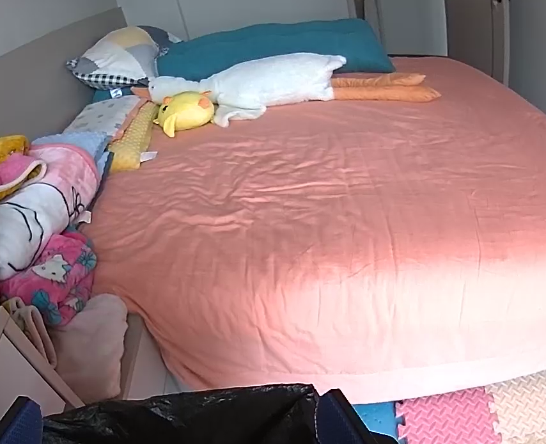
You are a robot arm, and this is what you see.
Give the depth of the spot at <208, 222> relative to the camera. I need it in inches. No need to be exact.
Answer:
35 inches
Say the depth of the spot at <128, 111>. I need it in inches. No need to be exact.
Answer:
54 inches
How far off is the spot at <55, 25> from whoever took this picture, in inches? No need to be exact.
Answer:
56 inches
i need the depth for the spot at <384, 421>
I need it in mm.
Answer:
903 millimetres
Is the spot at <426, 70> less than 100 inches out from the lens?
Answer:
Yes
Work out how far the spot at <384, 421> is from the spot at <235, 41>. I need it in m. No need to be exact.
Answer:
1.58 metres
